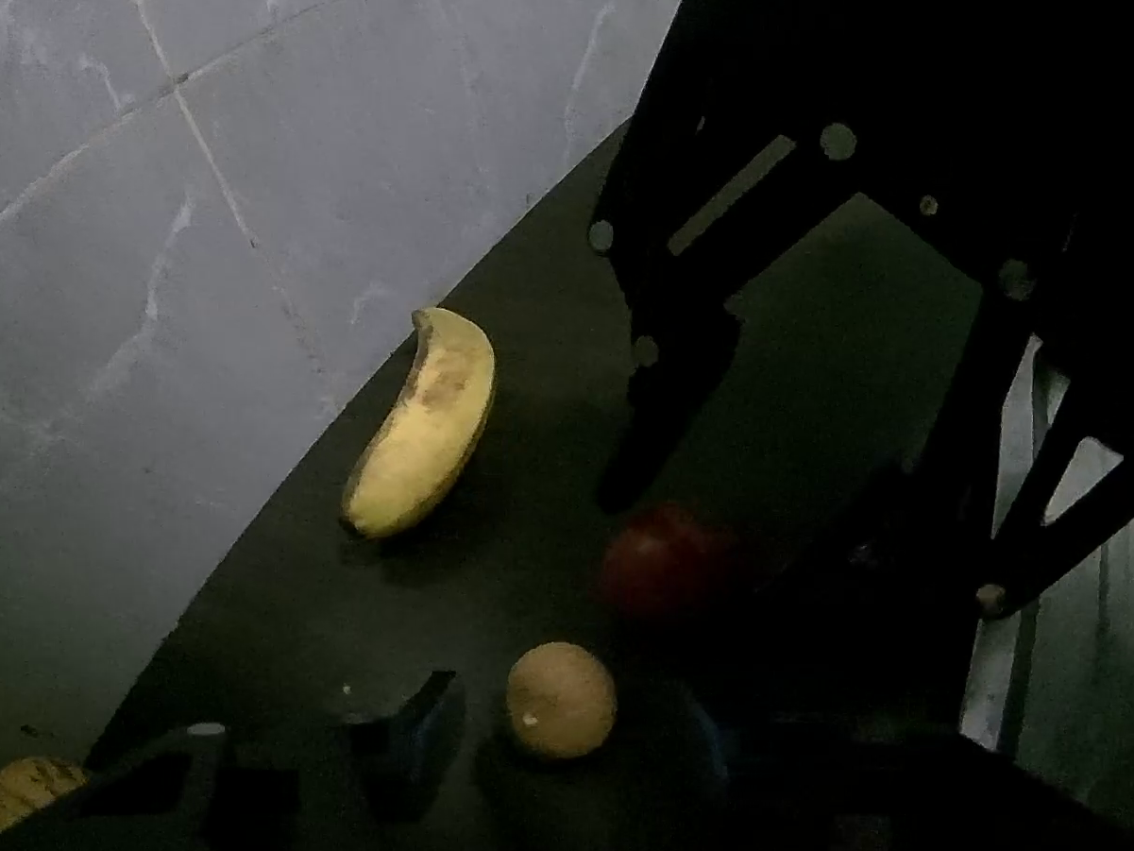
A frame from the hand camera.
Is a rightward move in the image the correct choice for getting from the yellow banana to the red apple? yes
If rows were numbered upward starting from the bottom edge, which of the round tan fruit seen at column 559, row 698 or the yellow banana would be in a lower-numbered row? the round tan fruit
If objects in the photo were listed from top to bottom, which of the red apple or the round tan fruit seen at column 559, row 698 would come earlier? the red apple
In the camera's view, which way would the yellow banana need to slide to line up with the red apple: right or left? right
